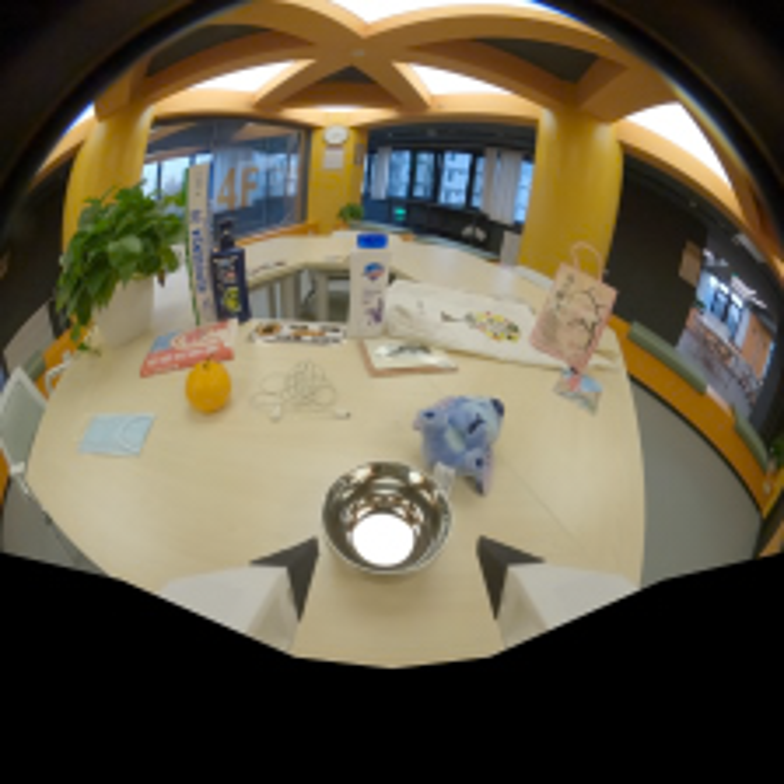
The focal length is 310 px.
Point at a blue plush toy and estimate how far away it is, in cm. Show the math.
Pixel: (460, 435)
Opposite edges: (417, 428), (492, 446)
Span in pixels = √((492 - 417)² + (446 - 428)²) = 77 px
Physical span ≈ 8.8 cm
Distance from the camera = focal length × physical span / span in pixels = 310 × 8.8 / 77 = 35.4 cm
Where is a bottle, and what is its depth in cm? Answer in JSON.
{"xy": [369, 281], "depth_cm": 52.5}
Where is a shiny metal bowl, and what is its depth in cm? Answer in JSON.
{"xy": [386, 516], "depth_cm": 26.6}
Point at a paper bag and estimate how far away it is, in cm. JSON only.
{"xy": [572, 320], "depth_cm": 57.8}
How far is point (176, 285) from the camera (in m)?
0.850
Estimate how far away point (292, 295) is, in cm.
113.2
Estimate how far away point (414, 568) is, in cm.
21.1
